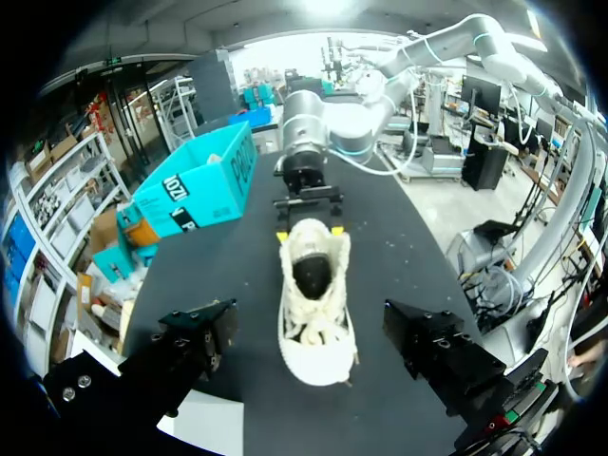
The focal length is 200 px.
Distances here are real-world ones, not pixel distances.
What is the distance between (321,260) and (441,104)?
2.21 meters

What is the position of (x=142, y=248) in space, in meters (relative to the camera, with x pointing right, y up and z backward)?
(-1.426, -0.125, -1.256)

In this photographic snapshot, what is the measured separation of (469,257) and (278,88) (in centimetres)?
485.4

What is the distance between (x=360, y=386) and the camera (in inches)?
7.86

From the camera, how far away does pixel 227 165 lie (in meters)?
0.41

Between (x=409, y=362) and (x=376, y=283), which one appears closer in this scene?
(x=409, y=362)

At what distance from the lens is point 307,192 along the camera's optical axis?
1.167ft

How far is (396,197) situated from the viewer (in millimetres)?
459

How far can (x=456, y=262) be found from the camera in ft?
2.95

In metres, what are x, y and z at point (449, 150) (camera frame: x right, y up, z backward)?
(1.418, 0.845, -1.553)

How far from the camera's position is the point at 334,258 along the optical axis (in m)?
0.26

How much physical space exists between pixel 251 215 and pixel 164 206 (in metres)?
0.23

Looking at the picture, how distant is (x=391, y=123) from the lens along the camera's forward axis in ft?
8.64

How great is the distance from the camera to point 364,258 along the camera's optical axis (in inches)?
13.60

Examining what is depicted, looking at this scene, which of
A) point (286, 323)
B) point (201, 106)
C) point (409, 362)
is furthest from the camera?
point (201, 106)

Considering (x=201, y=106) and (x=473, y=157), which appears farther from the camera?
(x=473, y=157)

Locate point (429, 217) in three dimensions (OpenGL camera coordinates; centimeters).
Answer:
(96.1, 13.3, -141.1)

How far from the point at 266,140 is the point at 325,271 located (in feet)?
4.46

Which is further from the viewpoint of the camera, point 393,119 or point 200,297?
point 393,119

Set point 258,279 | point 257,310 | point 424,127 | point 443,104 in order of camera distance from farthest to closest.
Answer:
point 424,127, point 443,104, point 258,279, point 257,310

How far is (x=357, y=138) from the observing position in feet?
1.35

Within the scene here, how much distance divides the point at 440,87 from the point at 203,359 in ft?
7.49

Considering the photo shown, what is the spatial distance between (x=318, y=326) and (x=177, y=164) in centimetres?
70.7
